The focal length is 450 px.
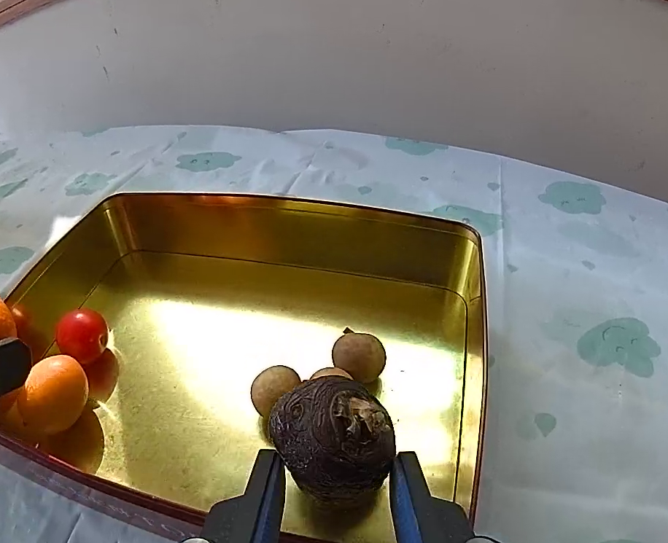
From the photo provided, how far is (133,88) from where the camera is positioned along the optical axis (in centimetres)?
63.4

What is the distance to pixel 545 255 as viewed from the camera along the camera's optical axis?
296mm

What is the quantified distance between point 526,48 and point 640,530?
1.610ft

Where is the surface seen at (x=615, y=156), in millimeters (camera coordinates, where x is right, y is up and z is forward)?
(346, 159, 472)

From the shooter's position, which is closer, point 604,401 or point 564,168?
point 604,401

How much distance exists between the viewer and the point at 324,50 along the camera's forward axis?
0.525m

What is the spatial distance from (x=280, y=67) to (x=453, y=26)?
0.227 meters

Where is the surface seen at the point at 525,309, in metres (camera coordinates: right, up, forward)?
(0.115, -0.020, 0.252)

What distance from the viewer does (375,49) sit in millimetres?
506

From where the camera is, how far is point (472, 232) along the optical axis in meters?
0.226

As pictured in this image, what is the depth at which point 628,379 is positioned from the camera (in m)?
0.209

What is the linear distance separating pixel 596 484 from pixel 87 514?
232mm

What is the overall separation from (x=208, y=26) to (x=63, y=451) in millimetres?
568

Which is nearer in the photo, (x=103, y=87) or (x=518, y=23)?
(x=518, y=23)

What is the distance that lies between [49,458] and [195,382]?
0.308 feet

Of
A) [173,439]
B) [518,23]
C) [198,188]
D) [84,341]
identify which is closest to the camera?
[173,439]

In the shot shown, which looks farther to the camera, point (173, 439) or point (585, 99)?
point (585, 99)

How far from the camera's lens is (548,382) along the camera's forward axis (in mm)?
209

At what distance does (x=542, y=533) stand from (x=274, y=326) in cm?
17.0

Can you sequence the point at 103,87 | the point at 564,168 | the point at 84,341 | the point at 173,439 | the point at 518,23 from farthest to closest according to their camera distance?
the point at 103,87 → the point at 564,168 → the point at 518,23 → the point at 84,341 → the point at 173,439

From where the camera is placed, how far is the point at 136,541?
147 mm

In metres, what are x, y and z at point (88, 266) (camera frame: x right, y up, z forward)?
(-0.159, 0.009, 0.263)

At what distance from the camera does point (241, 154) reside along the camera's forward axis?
42.4 cm
